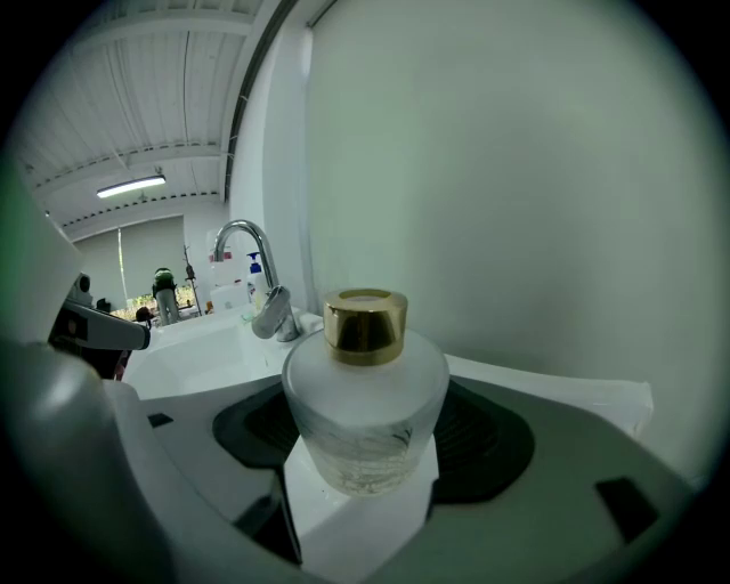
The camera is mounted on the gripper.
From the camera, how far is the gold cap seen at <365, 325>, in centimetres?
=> about 4.9 cm
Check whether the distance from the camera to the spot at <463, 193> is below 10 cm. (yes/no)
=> no
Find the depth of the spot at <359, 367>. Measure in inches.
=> about 2.1 in
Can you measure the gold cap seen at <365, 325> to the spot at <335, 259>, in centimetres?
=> about 46.1 cm
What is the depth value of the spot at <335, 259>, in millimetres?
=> about 490 mm
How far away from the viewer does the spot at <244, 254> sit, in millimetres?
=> about 1118 mm
